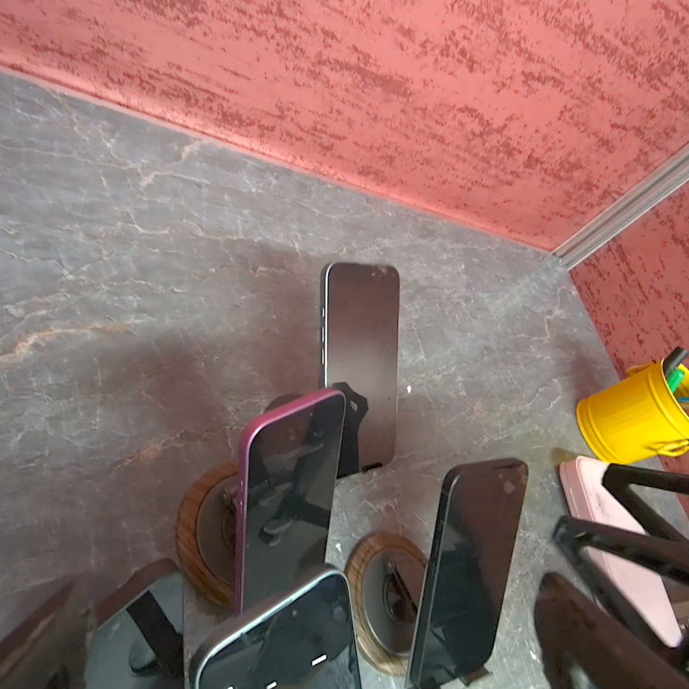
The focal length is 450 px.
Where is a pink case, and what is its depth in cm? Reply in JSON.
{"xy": [321, 394], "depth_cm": 24.7}
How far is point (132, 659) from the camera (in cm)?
17.8
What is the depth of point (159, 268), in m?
0.402
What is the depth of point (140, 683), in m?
0.194
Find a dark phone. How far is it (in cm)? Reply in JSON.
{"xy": [484, 488], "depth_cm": 27.2}
